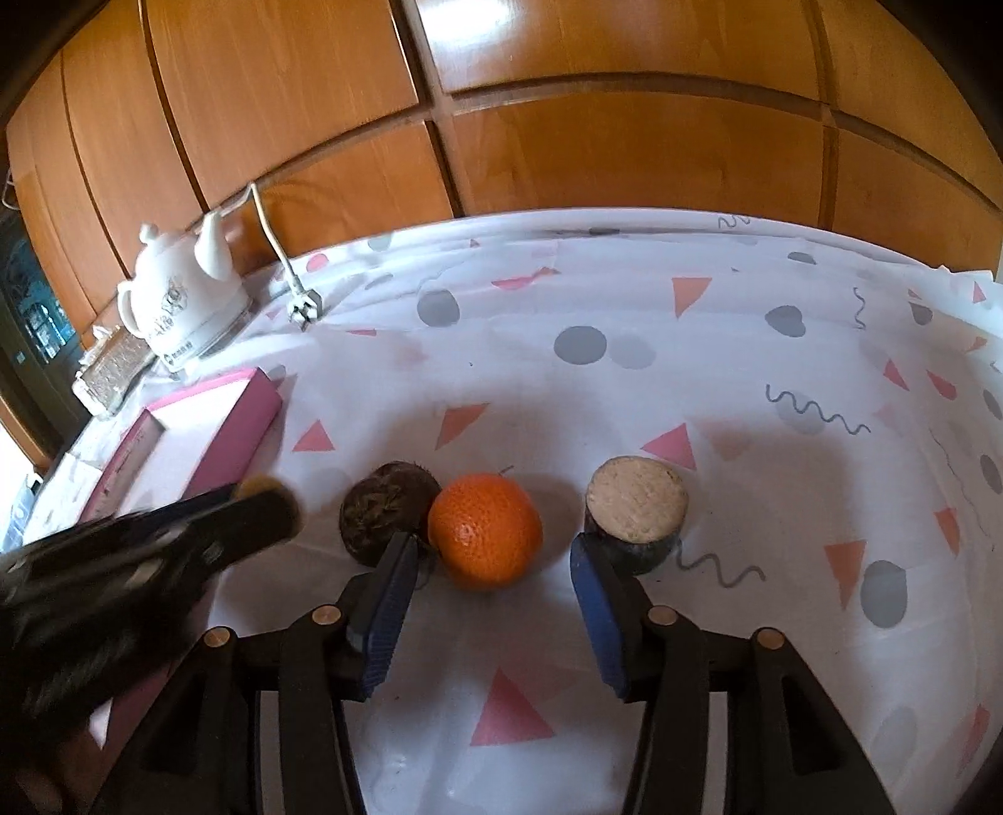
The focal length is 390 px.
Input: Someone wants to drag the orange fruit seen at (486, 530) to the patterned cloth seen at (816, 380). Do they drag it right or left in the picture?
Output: Right.
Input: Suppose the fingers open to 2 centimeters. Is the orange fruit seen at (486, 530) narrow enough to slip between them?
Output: No.
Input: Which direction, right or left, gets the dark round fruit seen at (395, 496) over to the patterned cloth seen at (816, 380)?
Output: Right.
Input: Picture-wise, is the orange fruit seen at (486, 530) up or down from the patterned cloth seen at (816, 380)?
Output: Down.
